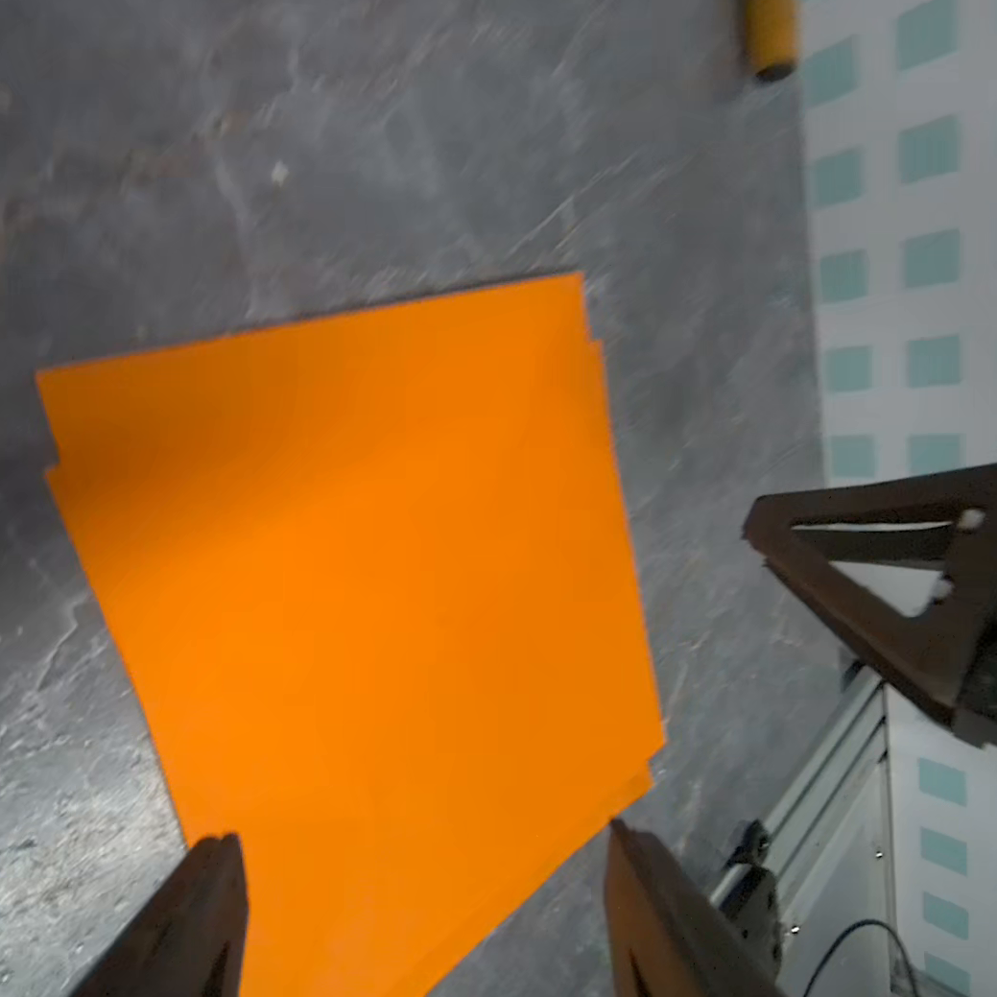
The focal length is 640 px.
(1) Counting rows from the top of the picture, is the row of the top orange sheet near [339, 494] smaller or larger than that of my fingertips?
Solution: smaller
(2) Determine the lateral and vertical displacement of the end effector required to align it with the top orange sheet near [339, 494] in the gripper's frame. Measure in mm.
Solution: left: 22, then up: 8
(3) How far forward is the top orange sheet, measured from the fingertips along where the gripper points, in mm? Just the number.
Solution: 110
